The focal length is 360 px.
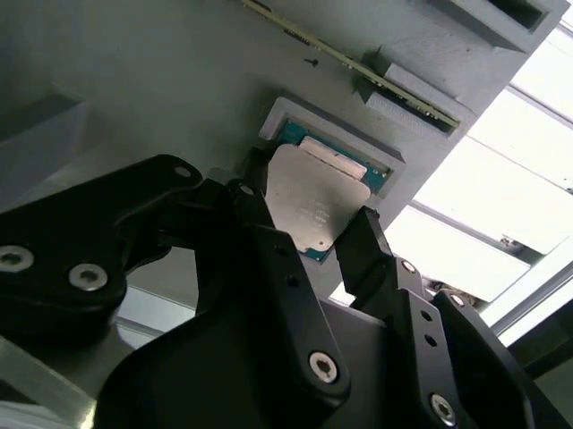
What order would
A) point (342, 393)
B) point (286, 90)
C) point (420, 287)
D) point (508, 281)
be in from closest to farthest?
point (342, 393)
point (420, 287)
point (286, 90)
point (508, 281)

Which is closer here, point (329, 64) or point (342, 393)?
point (342, 393)

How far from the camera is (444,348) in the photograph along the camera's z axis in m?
0.087

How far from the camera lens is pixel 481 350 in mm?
97

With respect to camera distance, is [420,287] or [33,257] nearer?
[33,257]

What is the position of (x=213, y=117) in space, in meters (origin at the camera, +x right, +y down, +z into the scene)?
(-0.029, -0.039, 0.145)

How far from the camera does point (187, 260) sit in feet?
0.611

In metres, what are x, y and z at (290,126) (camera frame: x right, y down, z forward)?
(0.002, -0.032, 0.134)

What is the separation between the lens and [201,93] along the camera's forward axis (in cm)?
14.0

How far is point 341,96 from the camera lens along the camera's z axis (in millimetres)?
138

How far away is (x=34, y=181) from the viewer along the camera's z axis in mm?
132

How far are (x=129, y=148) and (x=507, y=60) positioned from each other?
0.154m

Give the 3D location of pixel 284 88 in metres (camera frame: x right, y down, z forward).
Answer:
(0.000, -0.048, 0.138)

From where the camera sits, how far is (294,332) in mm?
67

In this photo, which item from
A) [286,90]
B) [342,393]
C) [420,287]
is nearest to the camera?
[342,393]

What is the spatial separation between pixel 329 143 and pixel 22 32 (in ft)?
0.404

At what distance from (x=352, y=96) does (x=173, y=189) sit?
0.261 feet

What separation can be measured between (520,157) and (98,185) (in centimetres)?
16.6

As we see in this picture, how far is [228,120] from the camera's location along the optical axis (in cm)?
14.6

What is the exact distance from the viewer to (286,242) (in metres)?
0.094

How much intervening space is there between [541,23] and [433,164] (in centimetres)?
6.2

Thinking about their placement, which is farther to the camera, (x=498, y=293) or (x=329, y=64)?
(x=498, y=293)
